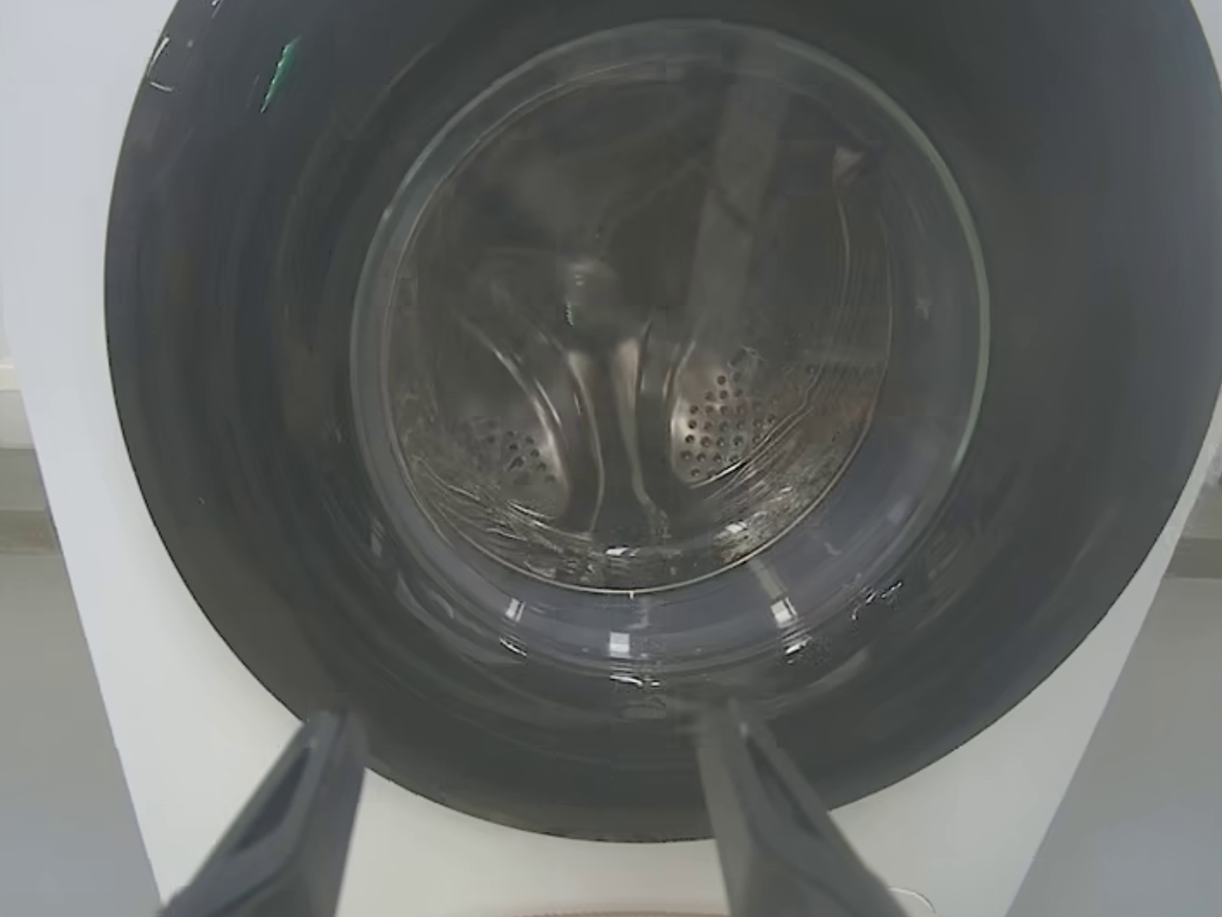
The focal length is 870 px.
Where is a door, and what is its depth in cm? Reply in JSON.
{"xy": [1107, 318], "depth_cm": 36.9}
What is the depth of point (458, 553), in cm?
45.4
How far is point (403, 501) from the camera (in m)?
0.43
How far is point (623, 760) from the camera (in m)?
0.47
